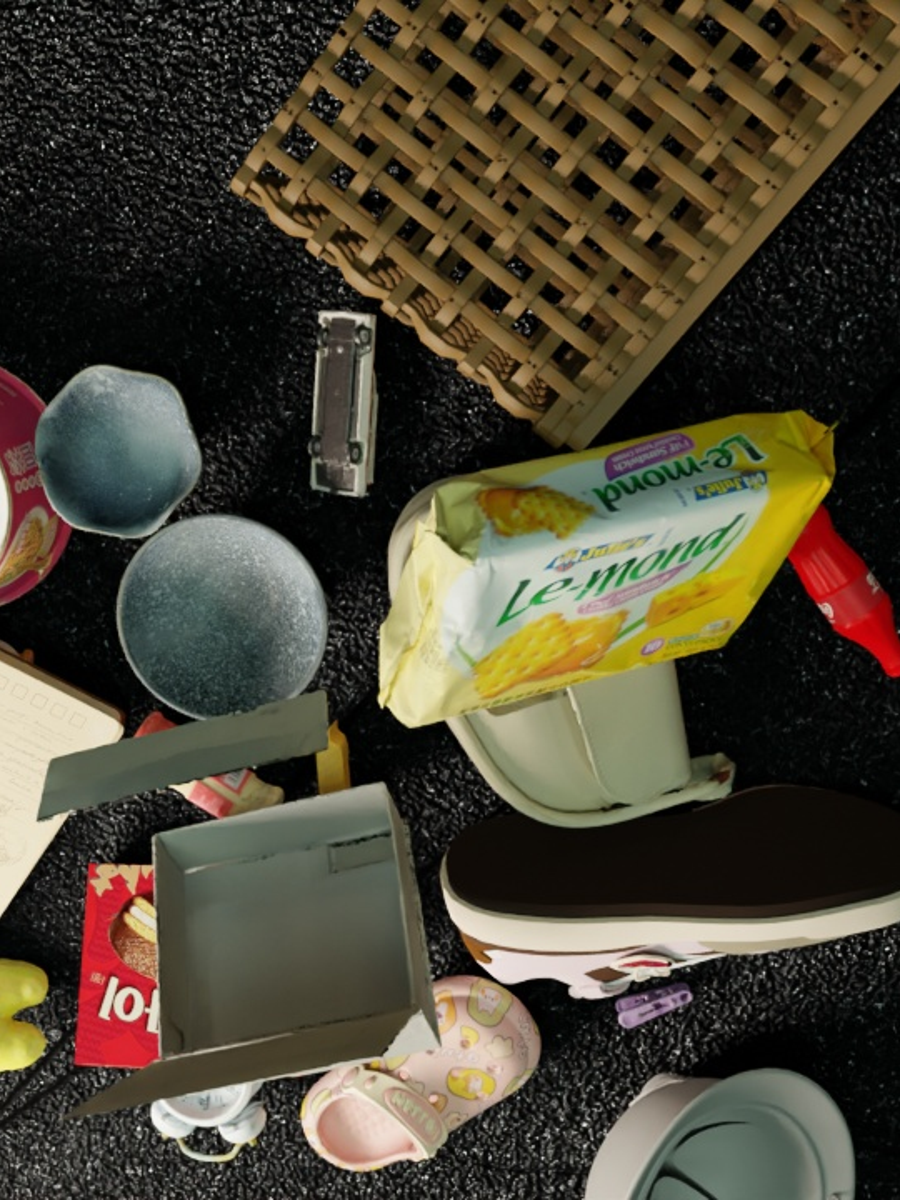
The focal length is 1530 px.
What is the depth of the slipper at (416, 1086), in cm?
102.8
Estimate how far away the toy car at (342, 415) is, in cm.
95.2
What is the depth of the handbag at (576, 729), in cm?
92.3
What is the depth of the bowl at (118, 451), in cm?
97.7
